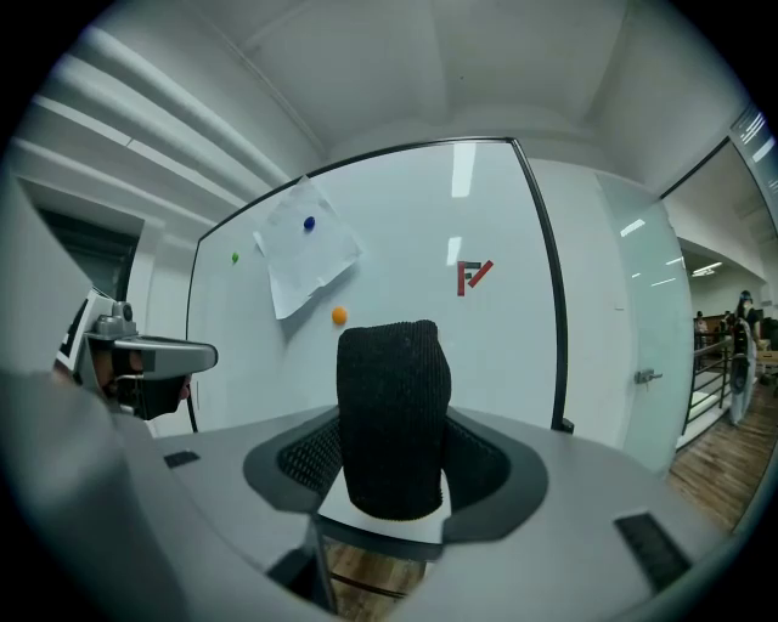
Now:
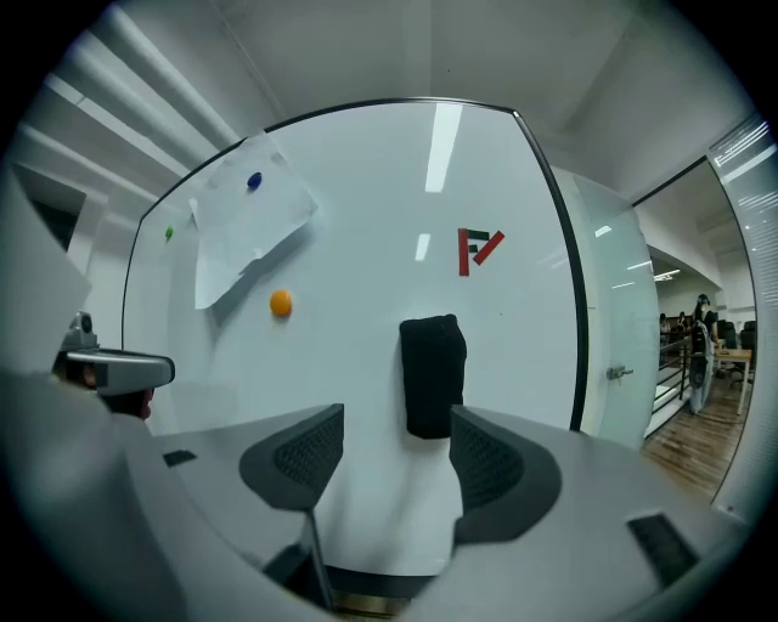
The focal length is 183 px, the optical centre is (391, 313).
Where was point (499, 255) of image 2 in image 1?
[489, 280]
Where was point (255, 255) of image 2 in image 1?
[320, 283]
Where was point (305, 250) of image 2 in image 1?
[354, 279]
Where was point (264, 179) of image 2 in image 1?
[317, 222]
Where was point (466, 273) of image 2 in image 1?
[462, 294]
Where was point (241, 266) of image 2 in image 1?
[309, 290]
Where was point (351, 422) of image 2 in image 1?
hidden
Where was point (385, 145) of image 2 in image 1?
[405, 194]
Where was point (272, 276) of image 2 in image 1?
[332, 296]
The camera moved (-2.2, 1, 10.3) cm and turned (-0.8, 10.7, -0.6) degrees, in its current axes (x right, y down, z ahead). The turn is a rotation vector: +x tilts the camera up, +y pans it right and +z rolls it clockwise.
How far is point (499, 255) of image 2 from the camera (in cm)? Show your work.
Match in image 1: (489, 280)
Lens distortion: too large to triangulate
Depth by eye ≈ 18.6 cm
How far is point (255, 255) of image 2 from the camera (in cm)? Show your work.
Match in image 1: (320, 283)
Lens distortion: too large to triangulate
Depth by eye ≈ 19.0 cm
